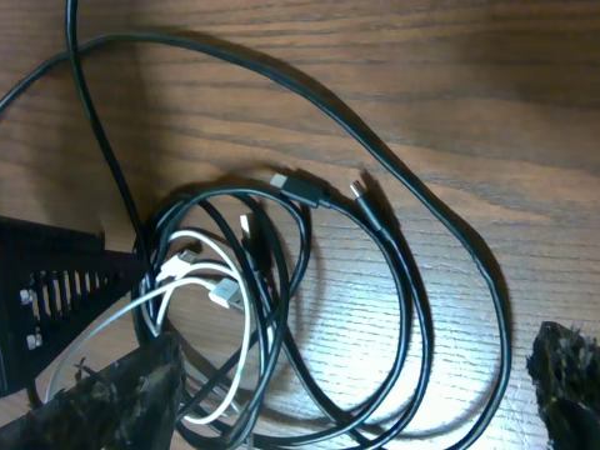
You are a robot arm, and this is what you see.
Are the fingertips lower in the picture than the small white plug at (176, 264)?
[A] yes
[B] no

[A]

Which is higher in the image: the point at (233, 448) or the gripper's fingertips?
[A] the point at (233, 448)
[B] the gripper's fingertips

[B]

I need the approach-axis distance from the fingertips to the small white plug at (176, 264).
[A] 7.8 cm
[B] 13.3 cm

[B]

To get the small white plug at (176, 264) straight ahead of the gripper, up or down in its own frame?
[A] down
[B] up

[A]

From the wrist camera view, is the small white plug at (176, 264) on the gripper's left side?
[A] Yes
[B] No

[A]

